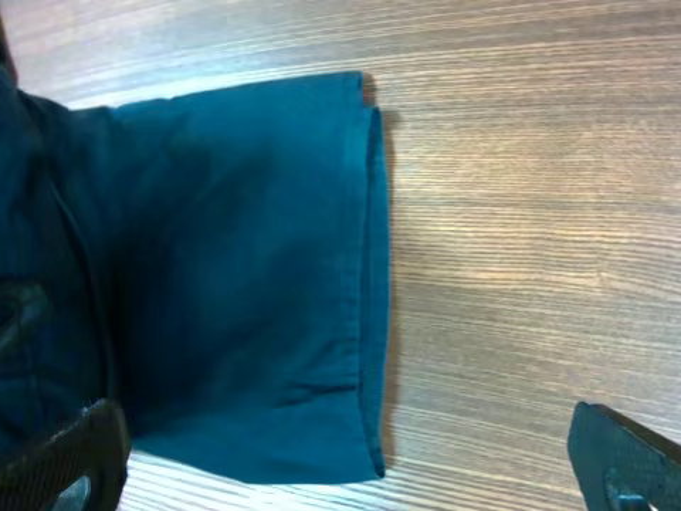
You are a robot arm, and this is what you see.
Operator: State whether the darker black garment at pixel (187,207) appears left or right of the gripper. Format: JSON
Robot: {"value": "left"}
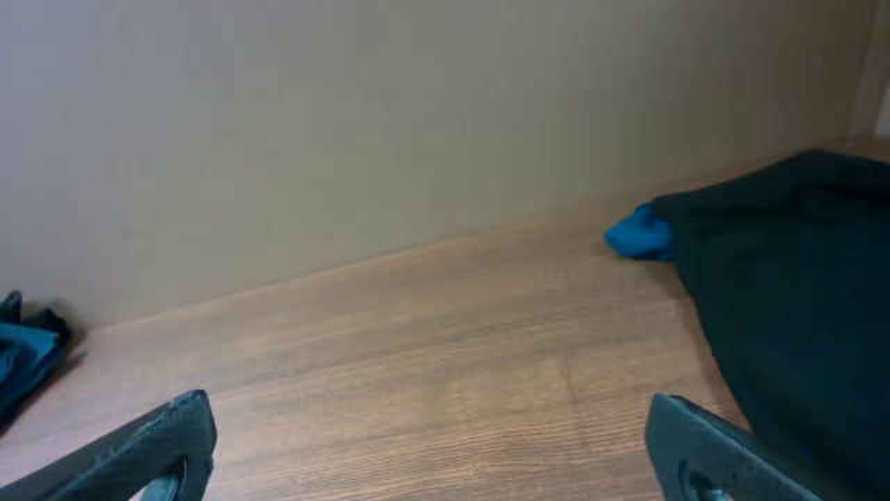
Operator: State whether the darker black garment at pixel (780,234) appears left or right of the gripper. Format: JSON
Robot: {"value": "right"}
